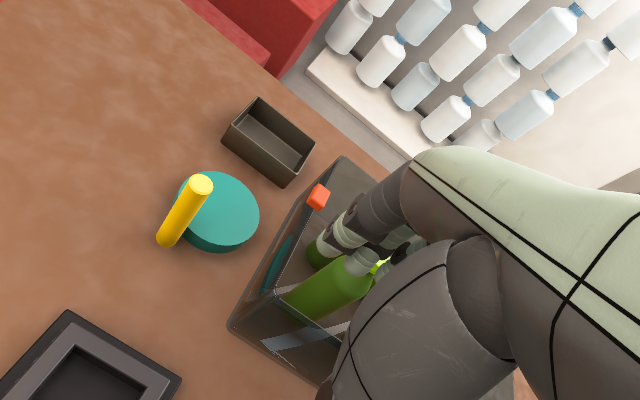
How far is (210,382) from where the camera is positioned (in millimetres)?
442

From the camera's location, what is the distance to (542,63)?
8.427 feet

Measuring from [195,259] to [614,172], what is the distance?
10.887 feet

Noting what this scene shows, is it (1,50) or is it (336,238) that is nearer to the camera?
(336,238)

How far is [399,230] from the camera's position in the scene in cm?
22.1

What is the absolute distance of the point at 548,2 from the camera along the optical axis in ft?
7.71

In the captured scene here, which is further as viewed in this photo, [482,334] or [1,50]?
[1,50]

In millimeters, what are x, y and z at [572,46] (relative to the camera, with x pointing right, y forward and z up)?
(1577, 2455, 959)

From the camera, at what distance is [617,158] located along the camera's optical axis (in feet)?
9.19

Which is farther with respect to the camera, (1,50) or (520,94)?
(520,94)

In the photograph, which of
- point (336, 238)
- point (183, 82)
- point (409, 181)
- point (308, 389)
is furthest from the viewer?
point (183, 82)

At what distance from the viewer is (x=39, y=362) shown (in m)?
0.34

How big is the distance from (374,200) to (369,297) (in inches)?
3.10

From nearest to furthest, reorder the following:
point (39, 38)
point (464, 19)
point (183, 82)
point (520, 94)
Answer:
point (39, 38), point (183, 82), point (464, 19), point (520, 94)

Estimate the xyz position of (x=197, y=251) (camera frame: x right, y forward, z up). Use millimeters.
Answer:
(-160, 514, -67)

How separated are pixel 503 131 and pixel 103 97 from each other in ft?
8.25

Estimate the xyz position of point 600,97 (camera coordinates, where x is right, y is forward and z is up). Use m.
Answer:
(1.846, 2.588, 0.675)

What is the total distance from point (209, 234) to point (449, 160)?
42.6 cm

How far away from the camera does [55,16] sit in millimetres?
577

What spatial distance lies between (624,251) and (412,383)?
0.169ft

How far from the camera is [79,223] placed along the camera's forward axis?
45.1 cm

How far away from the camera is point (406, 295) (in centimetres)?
9.3

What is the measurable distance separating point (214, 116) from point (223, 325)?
34.3 centimetres
